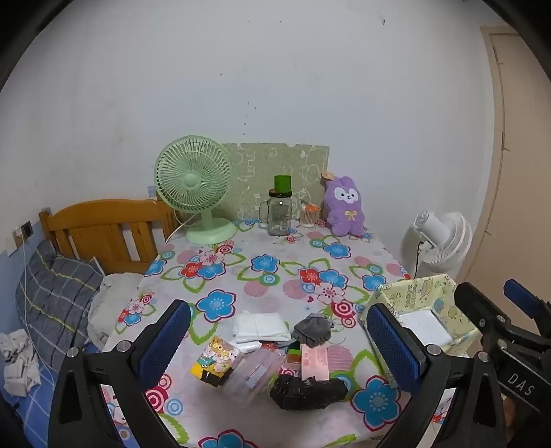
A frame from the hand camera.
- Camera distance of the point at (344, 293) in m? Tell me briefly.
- Maybe 0.452 m.
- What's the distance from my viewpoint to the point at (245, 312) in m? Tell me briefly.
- It's 0.363 m away.
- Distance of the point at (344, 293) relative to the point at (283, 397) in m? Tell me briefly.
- 0.282 m
